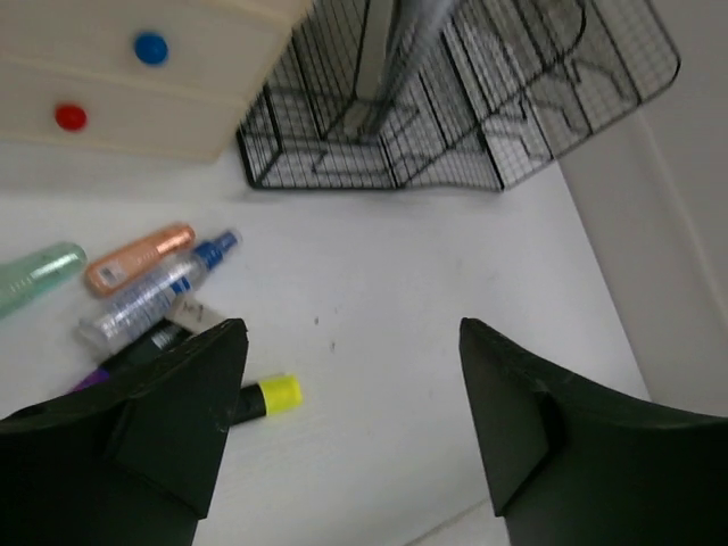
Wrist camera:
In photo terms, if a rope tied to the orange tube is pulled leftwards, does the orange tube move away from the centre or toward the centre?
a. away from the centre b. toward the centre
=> a
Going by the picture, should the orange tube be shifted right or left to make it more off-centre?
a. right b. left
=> b
